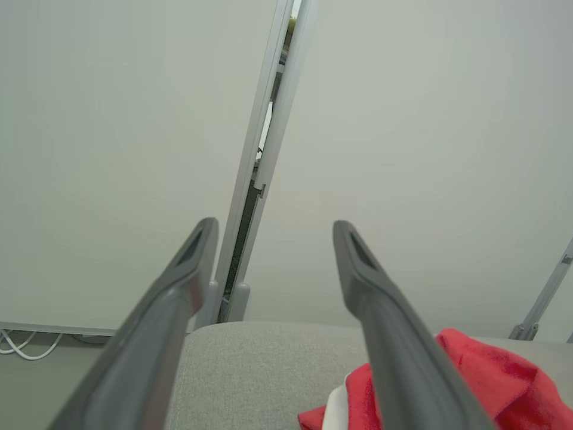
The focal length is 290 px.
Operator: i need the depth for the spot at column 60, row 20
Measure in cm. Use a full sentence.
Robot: In this image, the depth of the spot at column 60, row 20 is roughly 45.6 cm.
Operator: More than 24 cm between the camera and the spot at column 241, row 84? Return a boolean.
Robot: true
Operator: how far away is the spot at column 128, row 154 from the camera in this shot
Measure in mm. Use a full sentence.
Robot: The z-distance from the camera to the spot at column 128, row 154 is 556 mm.
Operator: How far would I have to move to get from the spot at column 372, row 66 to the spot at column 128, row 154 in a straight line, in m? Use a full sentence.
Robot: The real-world distance between the spot at column 372, row 66 and the spot at column 128, row 154 is approximately 0.525 m.
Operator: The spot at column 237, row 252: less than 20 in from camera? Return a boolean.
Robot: false
